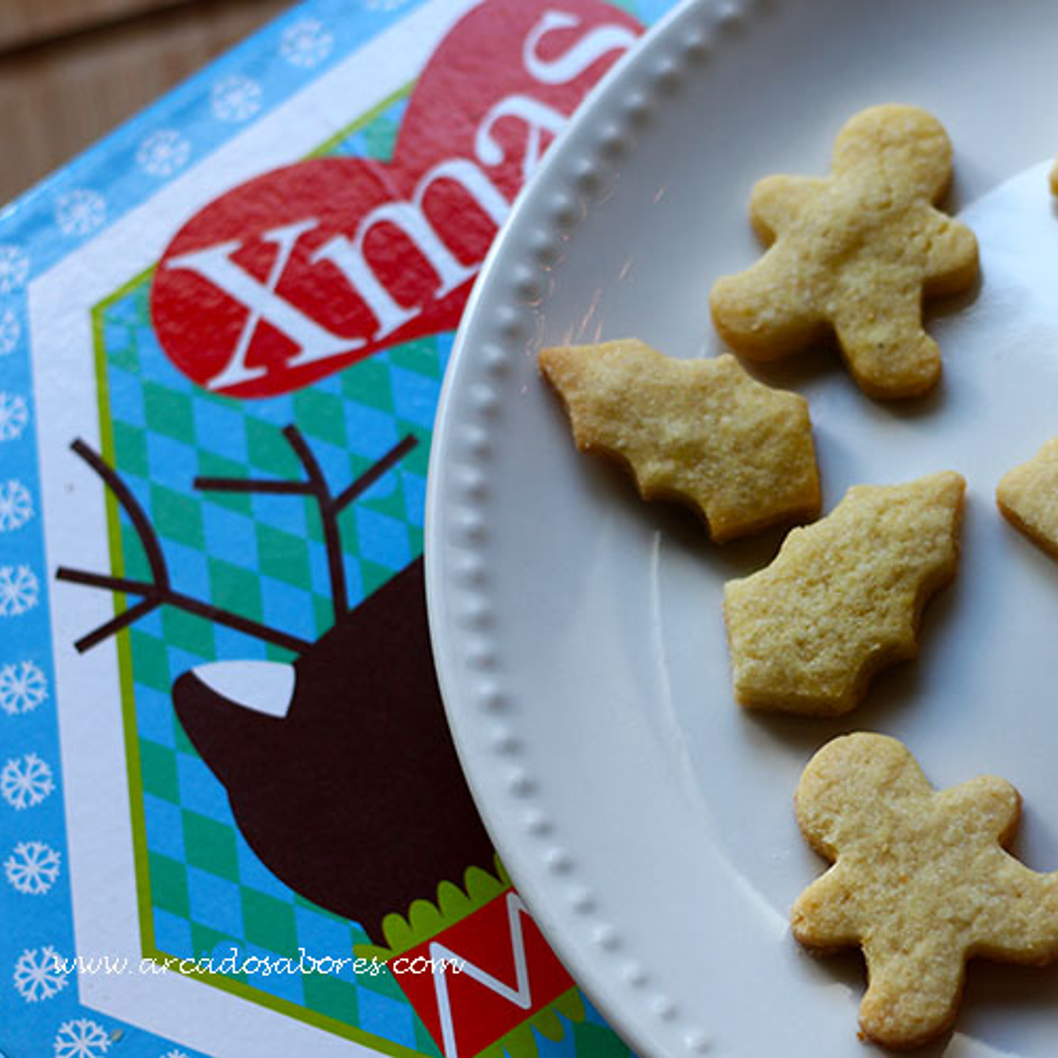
(1) Q: distance between the spot at pixel (396,663) and the spot at pixel (688,872) (cm)?
Solution: Around 8 cm.
(2) The spot at pixel (193,591) is how far from the camera (cm)?
Solution: Around 46 cm.
(3) How far is the spot at pixel (805,28) to the gingerbread man cookie at (921,883) (cm)?
Solution: Around 17 cm.
(4) how far away is the gingerbread man cookie at (921,883) from the camera in this shot
I need it in cm.
Solution: Around 40 cm.
(5) Give me the depth of the spot at pixel (396,663). I need it in cm.
Solution: Around 45 cm.
(6) The spot at pixel (688,872) — depth (cm)?
Solution: Around 41 cm.
(7) distance camera the spot at pixel (805,28)
I need it in cm.
Solution: Around 46 cm.
